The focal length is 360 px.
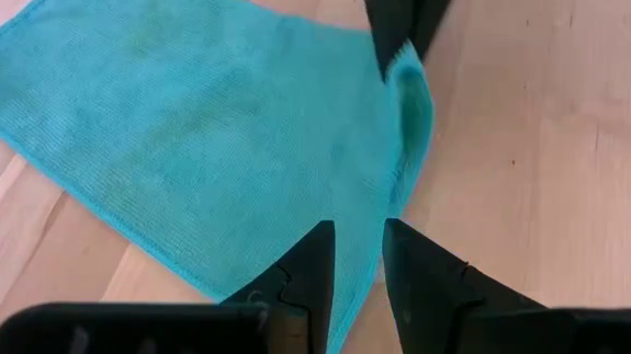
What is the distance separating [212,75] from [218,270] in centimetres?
11.9

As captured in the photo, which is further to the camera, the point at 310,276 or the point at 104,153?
the point at 104,153

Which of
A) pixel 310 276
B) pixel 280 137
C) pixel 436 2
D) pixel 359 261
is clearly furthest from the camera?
pixel 280 137

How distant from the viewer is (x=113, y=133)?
0.21 meters

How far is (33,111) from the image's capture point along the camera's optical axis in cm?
22.4

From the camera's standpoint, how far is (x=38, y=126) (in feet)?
0.72

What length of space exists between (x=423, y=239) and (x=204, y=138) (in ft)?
0.49

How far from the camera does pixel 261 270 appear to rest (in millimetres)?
172

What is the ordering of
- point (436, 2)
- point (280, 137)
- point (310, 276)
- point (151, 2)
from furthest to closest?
point (151, 2)
point (280, 137)
point (436, 2)
point (310, 276)

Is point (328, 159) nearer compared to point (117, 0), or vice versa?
point (328, 159)

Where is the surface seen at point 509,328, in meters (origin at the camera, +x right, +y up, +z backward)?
(0.025, -0.019, -0.044)

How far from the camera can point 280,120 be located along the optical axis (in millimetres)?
203

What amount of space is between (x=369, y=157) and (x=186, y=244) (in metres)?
0.10

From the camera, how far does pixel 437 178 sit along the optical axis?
7.15 inches

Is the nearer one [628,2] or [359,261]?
[359,261]

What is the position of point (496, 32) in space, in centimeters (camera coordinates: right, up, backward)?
(11.2, 8.9, -21.4)

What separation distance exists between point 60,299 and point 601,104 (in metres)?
0.30

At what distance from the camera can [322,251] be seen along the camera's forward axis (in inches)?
3.28

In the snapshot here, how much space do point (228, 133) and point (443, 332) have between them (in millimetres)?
167

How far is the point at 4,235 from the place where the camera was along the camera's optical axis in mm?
196

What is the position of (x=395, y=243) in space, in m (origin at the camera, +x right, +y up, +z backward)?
(0.021, -0.017, -0.090)

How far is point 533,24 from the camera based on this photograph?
8.39 inches

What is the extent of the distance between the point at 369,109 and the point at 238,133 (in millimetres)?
75
